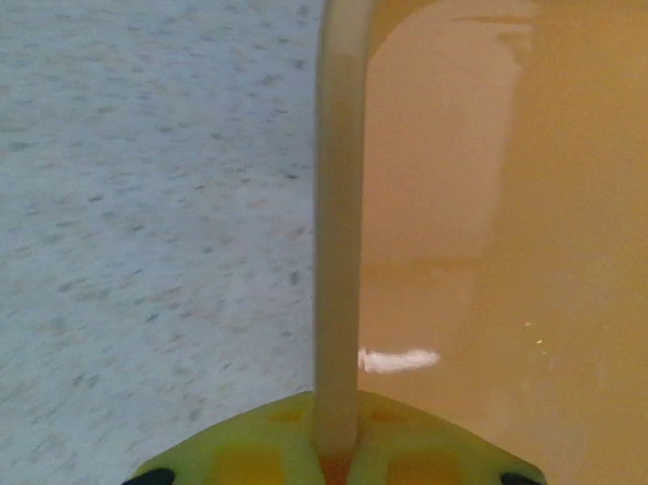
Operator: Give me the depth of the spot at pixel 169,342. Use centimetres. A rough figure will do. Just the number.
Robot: 20
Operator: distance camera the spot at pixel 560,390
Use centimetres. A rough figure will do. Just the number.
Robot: 18
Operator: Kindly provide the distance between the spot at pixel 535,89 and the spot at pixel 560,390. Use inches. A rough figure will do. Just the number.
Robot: 4
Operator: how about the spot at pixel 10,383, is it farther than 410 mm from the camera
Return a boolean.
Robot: False
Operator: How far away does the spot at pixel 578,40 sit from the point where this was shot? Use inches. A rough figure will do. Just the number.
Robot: 7
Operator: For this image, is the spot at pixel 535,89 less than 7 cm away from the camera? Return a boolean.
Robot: False
